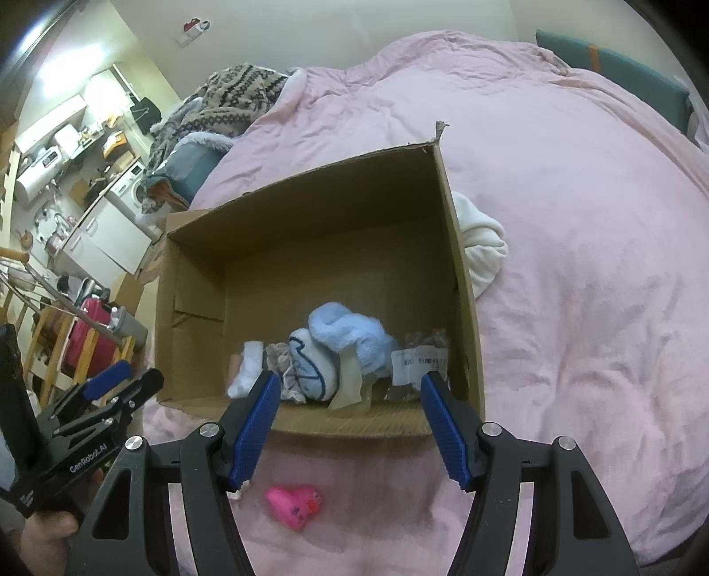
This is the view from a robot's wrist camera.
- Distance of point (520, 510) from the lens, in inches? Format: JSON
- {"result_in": 5.1}
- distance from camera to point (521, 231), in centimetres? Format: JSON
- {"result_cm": 25.9}
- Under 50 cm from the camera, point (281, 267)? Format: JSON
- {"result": true}
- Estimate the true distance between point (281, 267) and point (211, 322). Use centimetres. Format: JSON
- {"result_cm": 11.0}
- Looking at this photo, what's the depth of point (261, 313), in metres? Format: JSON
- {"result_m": 0.300}
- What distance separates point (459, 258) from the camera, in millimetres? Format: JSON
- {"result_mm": 145}
